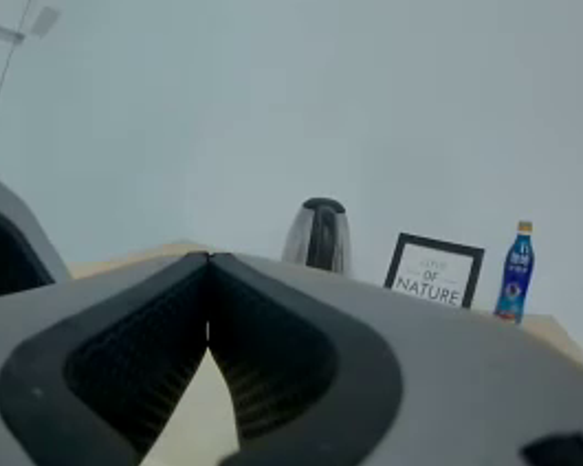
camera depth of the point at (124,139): 109 cm
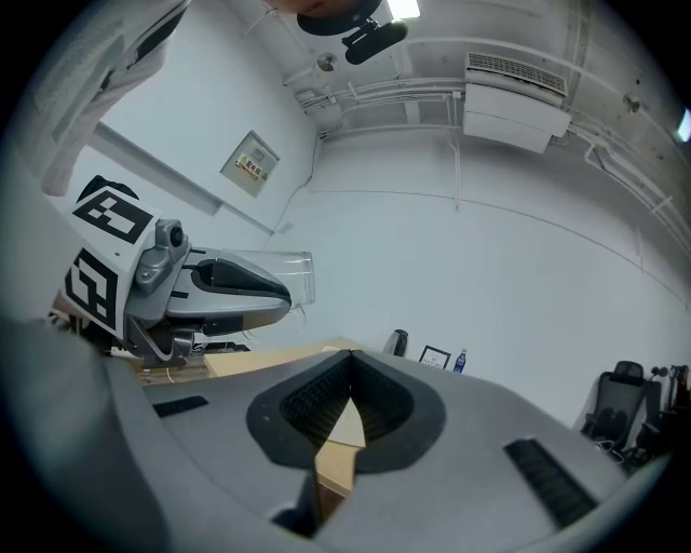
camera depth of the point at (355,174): 162 cm
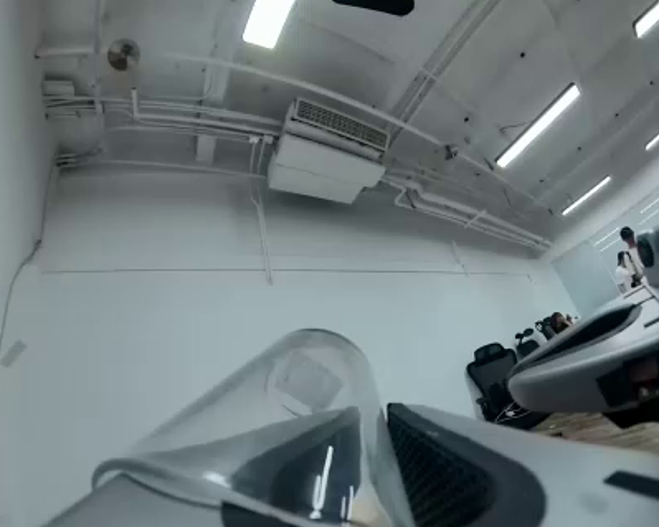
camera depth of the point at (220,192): 204 cm
